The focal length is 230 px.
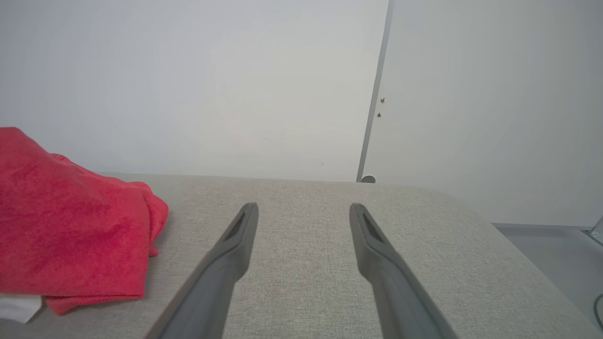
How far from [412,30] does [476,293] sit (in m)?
0.573

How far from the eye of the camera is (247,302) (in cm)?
20.8

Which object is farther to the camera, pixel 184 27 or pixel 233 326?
pixel 184 27

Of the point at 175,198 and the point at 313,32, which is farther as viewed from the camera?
the point at 313,32

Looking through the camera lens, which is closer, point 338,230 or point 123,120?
point 338,230

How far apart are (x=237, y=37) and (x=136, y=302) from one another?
48.7cm

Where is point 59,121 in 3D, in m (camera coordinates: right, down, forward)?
(-0.595, -0.117, 0.551)

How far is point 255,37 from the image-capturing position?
1.605ft

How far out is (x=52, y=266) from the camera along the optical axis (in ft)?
0.545

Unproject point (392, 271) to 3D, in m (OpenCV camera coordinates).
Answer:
(0.027, 0.031, 0.070)

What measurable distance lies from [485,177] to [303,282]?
2.597ft

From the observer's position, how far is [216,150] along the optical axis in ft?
1.987

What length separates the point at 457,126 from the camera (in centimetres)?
67.1

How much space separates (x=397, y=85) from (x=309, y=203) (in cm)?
44.9

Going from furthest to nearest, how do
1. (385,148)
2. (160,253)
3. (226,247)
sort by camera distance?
(385,148), (160,253), (226,247)

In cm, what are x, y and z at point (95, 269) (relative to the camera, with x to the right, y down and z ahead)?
(-16.6, 8.1, 18.3)

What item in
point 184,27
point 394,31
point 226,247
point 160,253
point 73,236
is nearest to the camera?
point 226,247

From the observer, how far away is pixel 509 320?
20.7 cm

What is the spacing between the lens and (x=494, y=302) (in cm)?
22.4

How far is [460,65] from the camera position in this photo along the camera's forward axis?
59.8 cm

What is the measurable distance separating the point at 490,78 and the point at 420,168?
0.988 feet

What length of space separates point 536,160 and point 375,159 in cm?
52.7

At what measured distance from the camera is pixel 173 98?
1.775 feet
